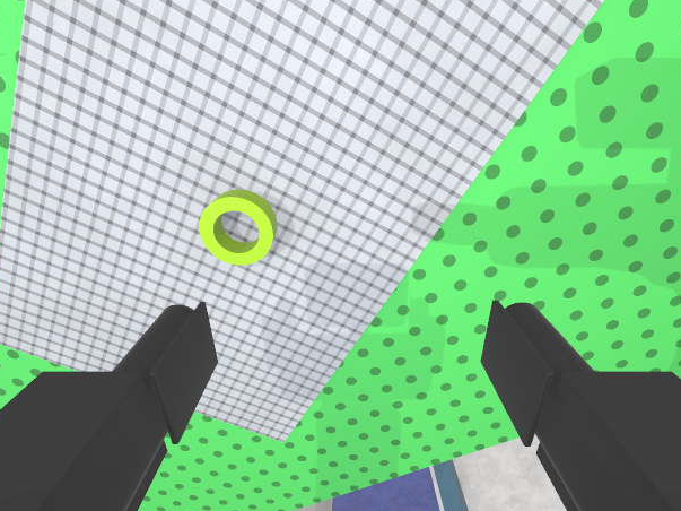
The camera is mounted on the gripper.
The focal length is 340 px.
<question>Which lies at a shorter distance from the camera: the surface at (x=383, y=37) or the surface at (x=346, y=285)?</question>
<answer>surface at (x=383, y=37)</answer>
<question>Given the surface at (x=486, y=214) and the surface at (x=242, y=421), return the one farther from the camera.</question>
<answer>surface at (x=242, y=421)</answer>
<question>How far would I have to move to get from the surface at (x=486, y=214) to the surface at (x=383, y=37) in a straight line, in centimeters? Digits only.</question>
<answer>13.9</answer>
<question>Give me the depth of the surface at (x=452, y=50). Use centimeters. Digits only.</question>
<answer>21.1</answer>
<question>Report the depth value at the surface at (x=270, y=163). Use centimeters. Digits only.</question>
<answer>23.9</answer>
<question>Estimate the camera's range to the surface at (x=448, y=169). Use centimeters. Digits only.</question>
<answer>24.2</answer>
